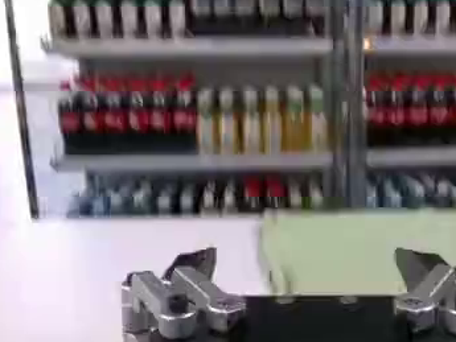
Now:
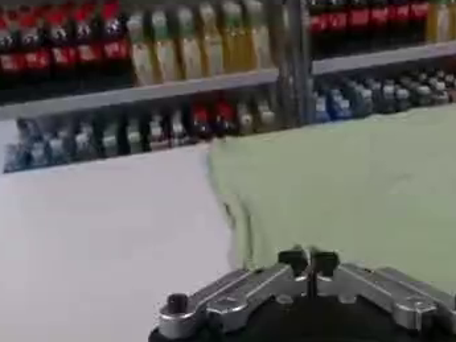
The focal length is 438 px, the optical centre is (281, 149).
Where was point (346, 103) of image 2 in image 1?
[398, 196]
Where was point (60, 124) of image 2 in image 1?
[122, 181]
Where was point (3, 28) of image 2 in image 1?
[91, 91]
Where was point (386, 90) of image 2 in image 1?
[440, 187]
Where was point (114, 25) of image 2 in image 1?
[186, 98]
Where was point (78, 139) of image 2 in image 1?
[136, 196]
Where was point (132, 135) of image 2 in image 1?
[185, 200]
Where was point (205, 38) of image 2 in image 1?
[266, 119]
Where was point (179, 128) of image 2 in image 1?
[230, 199]
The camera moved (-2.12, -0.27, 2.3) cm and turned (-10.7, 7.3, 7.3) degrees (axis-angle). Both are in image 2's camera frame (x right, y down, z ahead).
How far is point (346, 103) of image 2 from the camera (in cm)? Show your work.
Match in image 1: (398, 196)
Lens distortion: small
With the camera's turn undone = (398, 196) rotated by (10.7, -7.3, -7.3) degrees = (340, 103)
Disparity in x = 340 - 346 = -6 px, too small to triangulate
Estimated depth: about 150.3 cm
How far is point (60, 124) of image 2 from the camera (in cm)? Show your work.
Match in image 1: (122, 181)
Lens distortion: small
With the camera's turn undone = (122, 181) rotated by (10.7, -7.3, -7.3) degrees = (56, 123)
Disparity in x = 56 - 60 = -4 px, too small to triangulate
Estimated depth: about 149.4 cm
